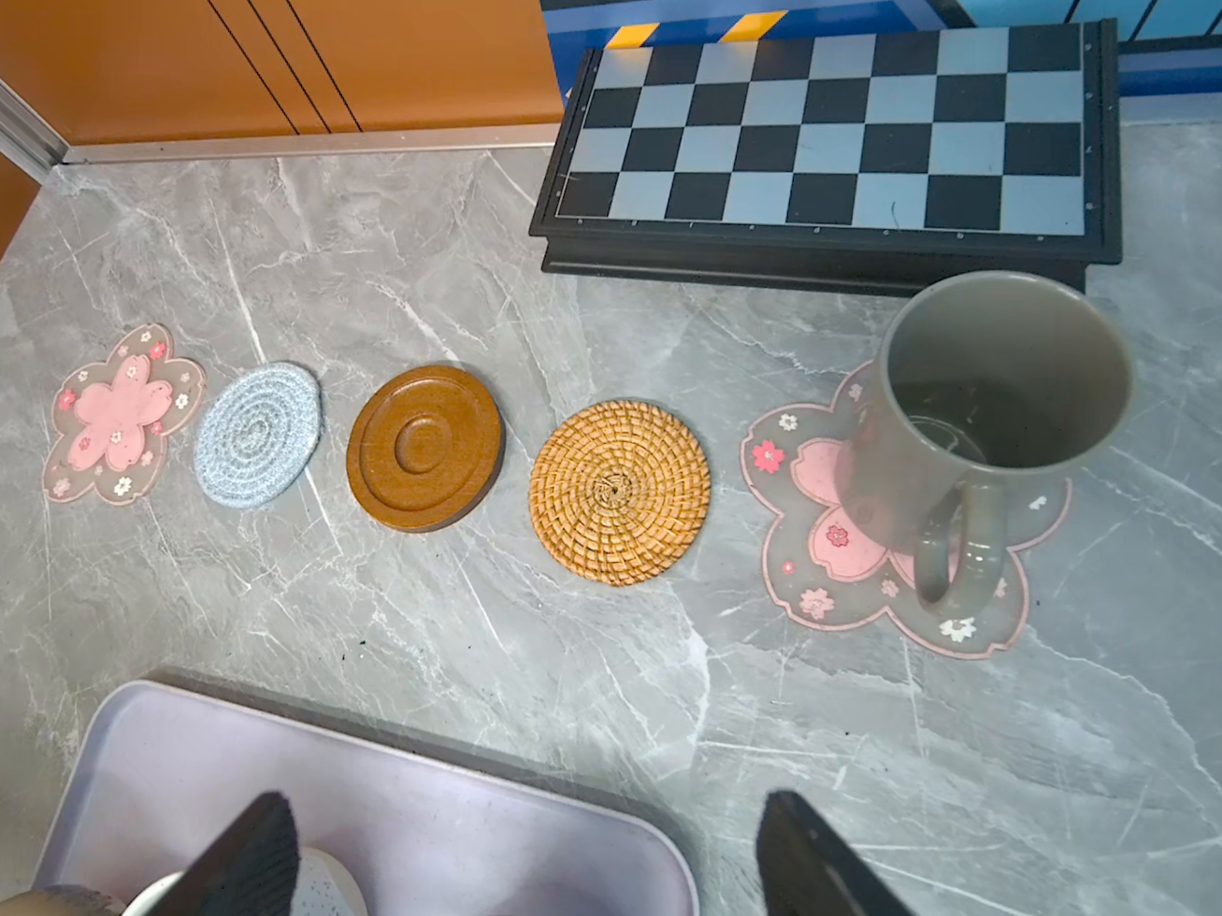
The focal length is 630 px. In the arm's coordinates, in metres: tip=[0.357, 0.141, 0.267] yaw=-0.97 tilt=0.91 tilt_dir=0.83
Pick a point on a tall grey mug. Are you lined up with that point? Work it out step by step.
Tall grey mug: at (998, 401)
Going straight down, the gripper lands at: (658, 775)
Error right in the picture: about 0.172 m
Error up in the picture: about 0.148 m
Picture right, in the arm's axes = (cos(yaw), sin(yaw)) = (cos(-0.97), sin(-0.97)) = (0.565, -0.825)
Picture up, in the arm's axes = (-sin(yaw), cos(yaw)) = (0.825, 0.565)
Move = error right * picture right + error up * picture up = 0.172 * (0.565, -0.825) + 0.148 * (0.825, 0.565) = (0.219, -0.058) m
Goal = tip + move = (0.357, 0.141) + (0.219, -0.058) = (0.576, 0.083) m
Distance to move = sqrt(0.219^2 + (-0.058)^2) = 0.227 m
Lined up (within 0.02 m)? 0.227 >= 0.02, so no
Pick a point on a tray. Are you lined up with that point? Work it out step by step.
Tray: at (455, 845)
Going straight down, the gripper lands at: (658, 775)
Error right in the picture: about -0.109 m
Error up in the picture: about -0.031 m
Picture right, in the arm's axes = (cos(yaw), sin(yaw)) = (cos(-0.97), sin(-0.97)) = (0.565, -0.825)
Picture up, in the arm's axes = (-sin(yaw), cos(yaw)) = (0.825, 0.565)
Move = error right * picture right + error up * picture up = -0.109 * (0.565, -0.825) + (-0.031) * (0.825, 0.565) = (-0.087, 0.072) m
Goal = tip + move = (0.357, 0.141) + (-0.087, 0.072) = (0.270, 0.213) m
Distance to move = sqrt((-0.087)^2 + 0.072^2) = 0.113 m
Lined up (within 0.02 m)? 0.113 >= 0.02, so no
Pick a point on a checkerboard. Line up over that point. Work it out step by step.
Checkerboard: at (941, 136)
Going straight down, the gripper lands at: (658, 775)
Error right in the picture: about 0.191 m
Error up in the picture: about 0.311 m
Picture right, in the arm's axes = (cos(yaw), sin(yaw)) = (cos(-0.97), sin(-0.97)) = (0.565, -0.825)
Picture up, in the arm's axes = (-sin(yaw), cos(yaw)) = (0.825, 0.565)
Move = error right * picture right + error up * picture up = 0.191 * (0.565, -0.825) + 0.311 * (0.825, 0.565) = (0.364, 0.018) m
Goal = tip + move = (0.357, 0.141) + (0.364, 0.018) = (0.721, 0.159) m
Distance to move = sqrt(0.364^2 + 0.018^2) = 0.364 m
Lined up before the move (within 0.02 m)? 0.364 >= 0.02, so no
